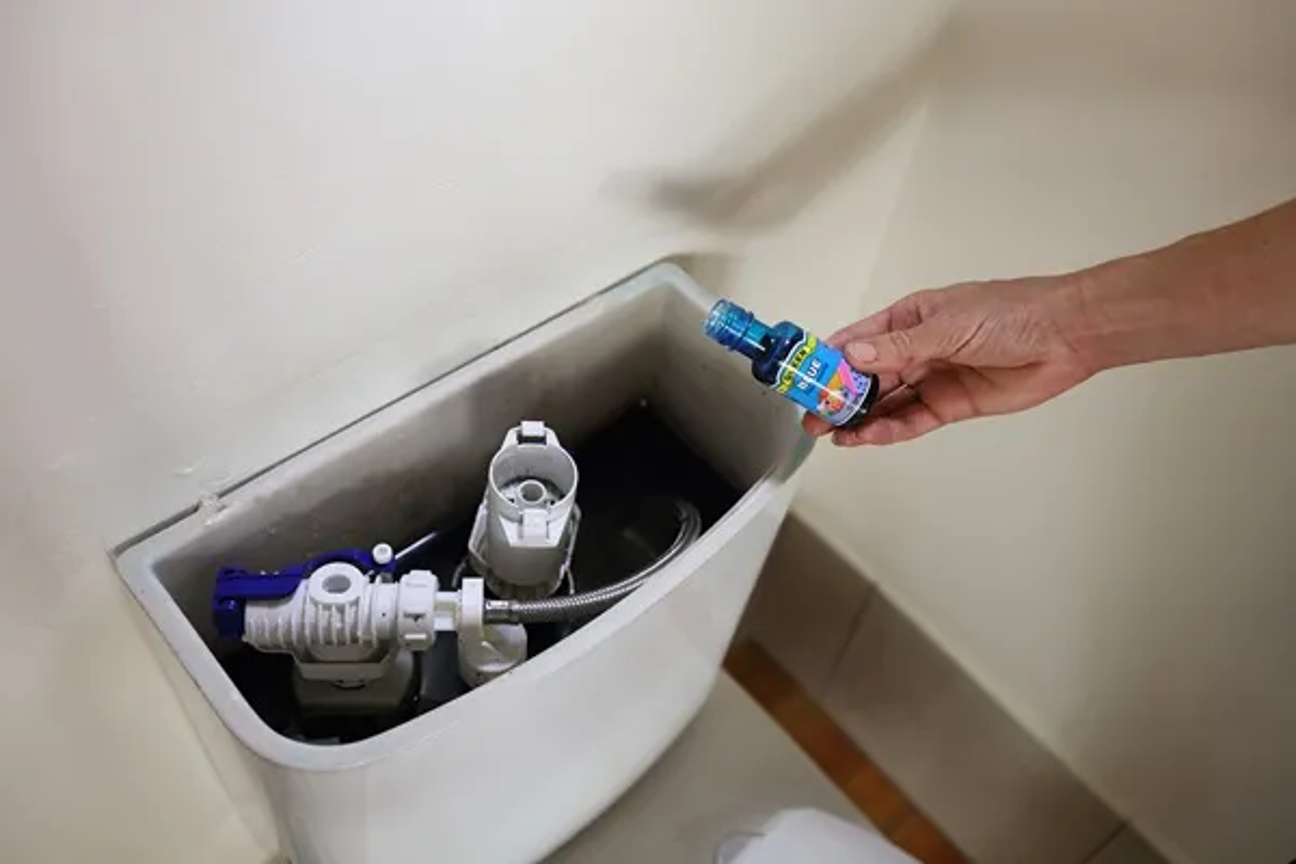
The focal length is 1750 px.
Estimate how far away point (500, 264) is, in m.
1.037
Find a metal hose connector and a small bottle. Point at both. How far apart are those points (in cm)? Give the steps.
Metal hose connector: pixel (599, 595), depth ≈ 99.6 cm
Small bottle: pixel (795, 363), depth ≈ 99.6 cm
Offset across the image ≈ 17.3 cm
Depth offset = 99.6 − 99.6 = 0.0 cm
Straight-line distance = √(offset across the image² + depth offset²) = √(17.3² + 0.0²) = 17.3 cm
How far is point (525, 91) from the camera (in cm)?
95.2
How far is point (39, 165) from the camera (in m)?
0.797
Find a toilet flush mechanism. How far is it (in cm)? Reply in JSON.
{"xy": [411, 608], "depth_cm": 94.9}
